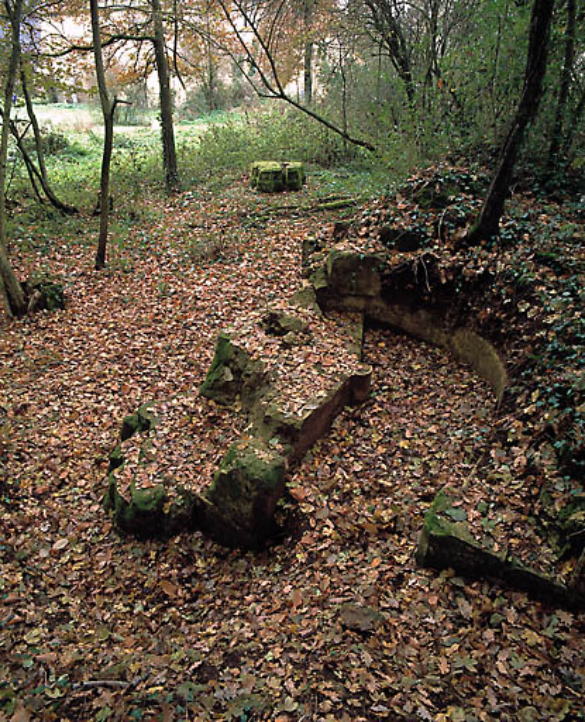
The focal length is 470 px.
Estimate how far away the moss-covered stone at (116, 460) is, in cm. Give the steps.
Edges: (119, 445), (108, 473)
Real size ≈ 39.3 cm
Apparent size = √((119 - 108)² + (473 - 445)²) = 30 px
Distance = focal length · real size / apparent size = 470 · 39.3 / 30 = 615.7 cm
